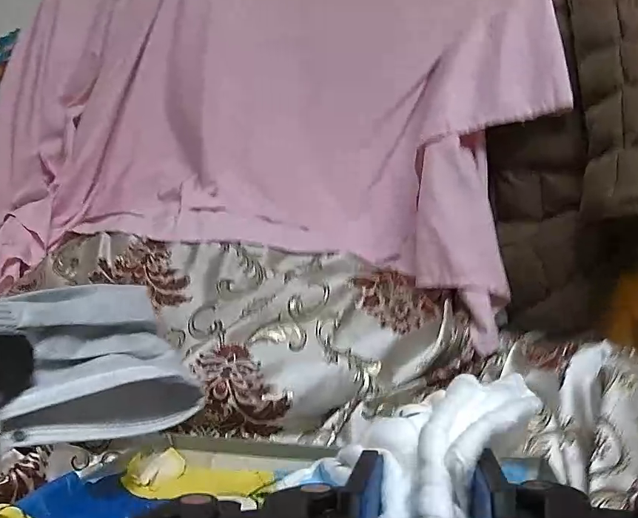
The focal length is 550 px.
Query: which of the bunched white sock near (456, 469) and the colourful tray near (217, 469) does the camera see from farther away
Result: colourful tray
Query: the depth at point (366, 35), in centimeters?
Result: 110.8
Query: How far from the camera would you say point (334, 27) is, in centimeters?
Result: 111.0
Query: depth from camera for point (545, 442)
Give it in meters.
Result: 0.465
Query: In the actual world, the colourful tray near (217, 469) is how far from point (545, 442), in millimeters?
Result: 312
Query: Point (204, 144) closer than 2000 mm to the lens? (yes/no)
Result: yes
